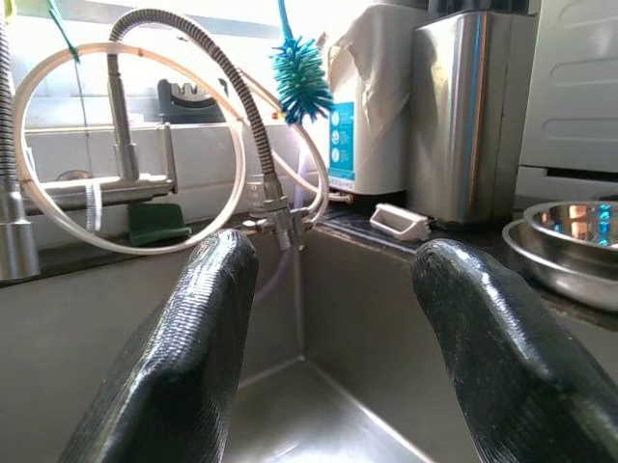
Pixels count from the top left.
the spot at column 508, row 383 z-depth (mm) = 61
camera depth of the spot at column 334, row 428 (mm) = 476
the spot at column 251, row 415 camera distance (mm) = 501
